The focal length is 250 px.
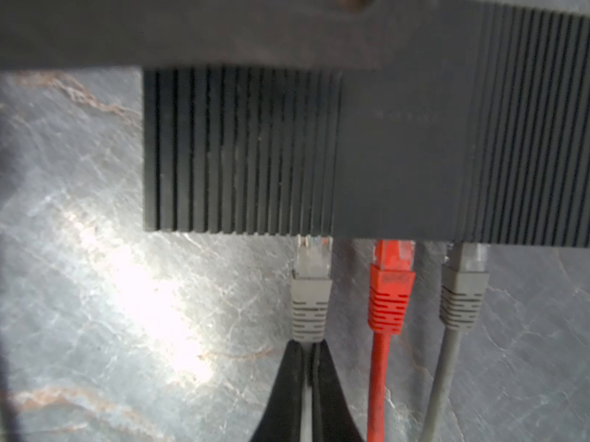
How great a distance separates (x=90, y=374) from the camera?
10.2 cm

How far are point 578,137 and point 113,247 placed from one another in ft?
0.526

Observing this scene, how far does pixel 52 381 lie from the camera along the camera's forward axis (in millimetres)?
101

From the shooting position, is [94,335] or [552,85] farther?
[94,335]

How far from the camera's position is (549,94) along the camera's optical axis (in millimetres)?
72

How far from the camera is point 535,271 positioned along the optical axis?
110mm

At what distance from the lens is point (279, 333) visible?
105 millimetres

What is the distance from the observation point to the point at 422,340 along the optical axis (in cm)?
11.1

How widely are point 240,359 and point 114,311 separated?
2.02 inches

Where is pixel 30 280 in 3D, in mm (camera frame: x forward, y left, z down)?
(94, 96, 20)

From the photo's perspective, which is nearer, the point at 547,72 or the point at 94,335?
the point at 547,72

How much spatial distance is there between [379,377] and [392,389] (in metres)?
0.026

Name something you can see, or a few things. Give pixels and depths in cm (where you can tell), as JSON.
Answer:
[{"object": "grey plug", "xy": [312, 275]}, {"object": "switch", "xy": [387, 153]}, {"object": "grey cable", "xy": [306, 402]}, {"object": "red plug", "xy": [392, 275], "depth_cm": 8.2}]

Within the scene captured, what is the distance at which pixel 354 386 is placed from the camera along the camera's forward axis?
0.366 ft

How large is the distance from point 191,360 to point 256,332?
2.8 centimetres

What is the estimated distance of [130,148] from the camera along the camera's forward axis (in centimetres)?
9.0

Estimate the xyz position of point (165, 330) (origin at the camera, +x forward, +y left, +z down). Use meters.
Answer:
(0.101, 0.051, 0.040)

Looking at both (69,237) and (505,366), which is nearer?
(69,237)
